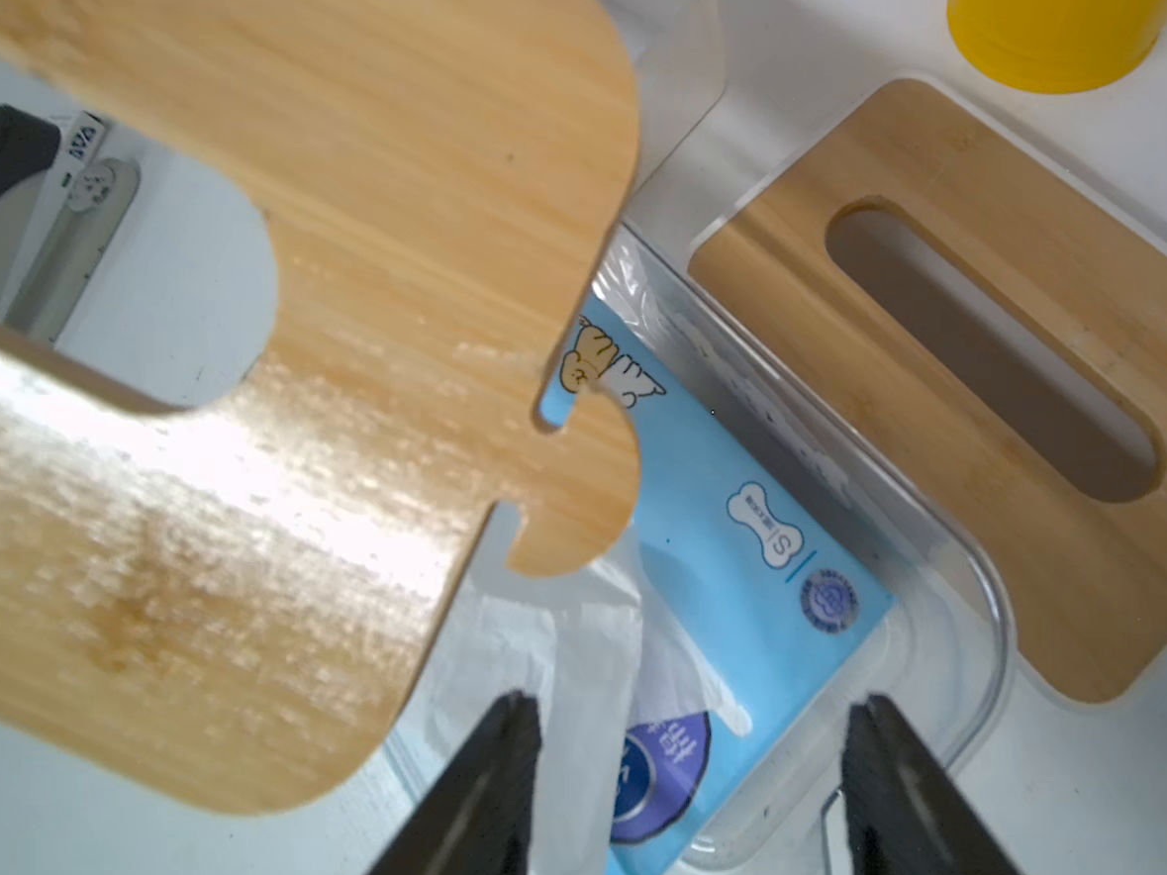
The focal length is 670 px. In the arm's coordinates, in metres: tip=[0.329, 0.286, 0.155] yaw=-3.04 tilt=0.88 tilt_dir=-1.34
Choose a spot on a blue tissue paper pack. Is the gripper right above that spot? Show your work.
Blue tissue paper pack: pixel (776, 600)
Going straight down, the gripper lands at: (733, 701)
Error right in the image ≈ 0.012 m
Error up in the image ≈ 0.023 m
Image right, in the arm's axes = (cos(yaw), sin(yaw)) = (cos(-3.04), sin(-3.04)) = (-0.995, -0.101)
Image up, in the arm's axes = (-sin(yaw), cos(yaw)) = (0.101, -0.995)
Move = error right · image right + error up · image up = 0.012 · (-0.995, -0.101) + 0.023 · (0.101, -0.995) = (-0.010, -0.024) m
New position = tip + move = (0.329, 0.286) + (-0.010, -0.024) = (0.319, 0.262) m
Distance to move = √((-0.010)² + (-0.024)²) = 0.026 m
Lined up (within 0.02 m)? 0.026 ≥ 0.02, so no
